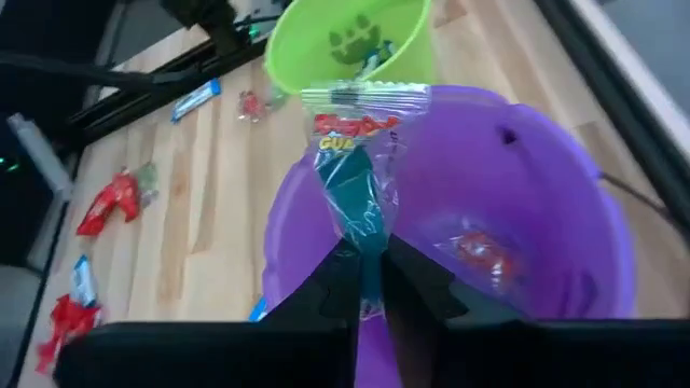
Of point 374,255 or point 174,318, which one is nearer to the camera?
point 374,255

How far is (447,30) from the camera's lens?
38.7 centimetres

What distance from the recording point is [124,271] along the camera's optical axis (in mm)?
455

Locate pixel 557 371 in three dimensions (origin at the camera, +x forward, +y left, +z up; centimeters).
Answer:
(3.6, -2.2, -1.8)

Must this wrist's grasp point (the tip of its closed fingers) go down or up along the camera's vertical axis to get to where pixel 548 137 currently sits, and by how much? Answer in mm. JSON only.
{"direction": "up", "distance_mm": 45}

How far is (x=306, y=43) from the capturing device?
35.3cm

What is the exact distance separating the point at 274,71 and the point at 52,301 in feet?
1.57

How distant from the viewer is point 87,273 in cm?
47.6

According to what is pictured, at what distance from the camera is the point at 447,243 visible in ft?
0.94

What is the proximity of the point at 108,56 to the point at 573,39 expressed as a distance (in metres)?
3.63

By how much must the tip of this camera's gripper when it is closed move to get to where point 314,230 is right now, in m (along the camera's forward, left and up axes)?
(0.127, 0.030, -0.007)

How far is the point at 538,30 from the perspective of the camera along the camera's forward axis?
1.110 ft

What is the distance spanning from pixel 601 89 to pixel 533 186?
14.7 centimetres

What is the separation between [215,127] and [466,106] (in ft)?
1.30

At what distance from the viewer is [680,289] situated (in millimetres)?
221

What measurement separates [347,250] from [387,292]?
0.052ft

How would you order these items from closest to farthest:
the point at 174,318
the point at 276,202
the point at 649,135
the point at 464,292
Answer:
the point at 464,292 → the point at 276,202 → the point at 649,135 → the point at 174,318

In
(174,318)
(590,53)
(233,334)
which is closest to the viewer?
(233,334)

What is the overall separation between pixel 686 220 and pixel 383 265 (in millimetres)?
252

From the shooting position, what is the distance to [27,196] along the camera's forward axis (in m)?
0.66

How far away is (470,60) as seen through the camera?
1.177ft

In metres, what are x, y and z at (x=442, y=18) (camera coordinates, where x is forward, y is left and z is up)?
(0.398, -0.113, 0.197)

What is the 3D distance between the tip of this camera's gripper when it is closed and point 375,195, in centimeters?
2.1

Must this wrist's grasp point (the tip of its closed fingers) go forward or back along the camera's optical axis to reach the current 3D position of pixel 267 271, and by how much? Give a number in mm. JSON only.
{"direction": "forward", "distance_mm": 90}

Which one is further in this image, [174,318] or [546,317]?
[174,318]

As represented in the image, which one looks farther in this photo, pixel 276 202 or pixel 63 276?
pixel 63 276

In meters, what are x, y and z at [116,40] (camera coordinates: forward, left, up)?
(3.066, 2.000, 1.338)
